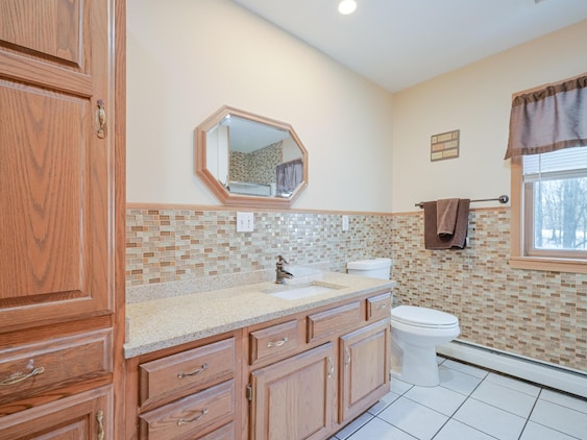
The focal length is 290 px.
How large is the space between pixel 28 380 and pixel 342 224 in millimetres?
2034

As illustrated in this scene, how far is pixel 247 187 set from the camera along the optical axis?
177 cm

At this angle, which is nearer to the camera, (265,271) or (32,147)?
(32,147)

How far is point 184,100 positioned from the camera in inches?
61.1

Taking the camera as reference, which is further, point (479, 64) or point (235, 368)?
point (479, 64)

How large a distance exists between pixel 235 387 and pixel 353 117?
2.28 meters

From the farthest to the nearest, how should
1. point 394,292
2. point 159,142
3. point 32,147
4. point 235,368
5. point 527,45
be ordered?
point 394,292 → point 527,45 → point 159,142 → point 235,368 → point 32,147

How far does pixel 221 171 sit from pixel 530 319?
249 centimetres

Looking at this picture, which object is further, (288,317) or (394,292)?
(394,292)

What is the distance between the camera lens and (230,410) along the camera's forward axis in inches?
43.1

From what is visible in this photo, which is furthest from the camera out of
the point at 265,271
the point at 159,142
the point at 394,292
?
the point at 394,292

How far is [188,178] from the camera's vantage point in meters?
1.56

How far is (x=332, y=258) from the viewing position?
2.30 m

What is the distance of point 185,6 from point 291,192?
122 centimetres

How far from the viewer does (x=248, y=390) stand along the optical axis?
1149 mm

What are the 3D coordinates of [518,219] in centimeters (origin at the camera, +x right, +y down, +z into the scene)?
(175, 0, 223)

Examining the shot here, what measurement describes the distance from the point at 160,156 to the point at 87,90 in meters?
0.67

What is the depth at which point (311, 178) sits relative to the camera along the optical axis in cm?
219

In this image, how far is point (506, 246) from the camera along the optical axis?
2274 millimetres

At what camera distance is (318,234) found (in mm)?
2204

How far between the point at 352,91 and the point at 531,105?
1351 millimetres

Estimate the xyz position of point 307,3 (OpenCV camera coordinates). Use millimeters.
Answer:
(83, -1347, 1776)

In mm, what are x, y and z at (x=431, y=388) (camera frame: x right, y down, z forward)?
(1004, 1231, 2090)
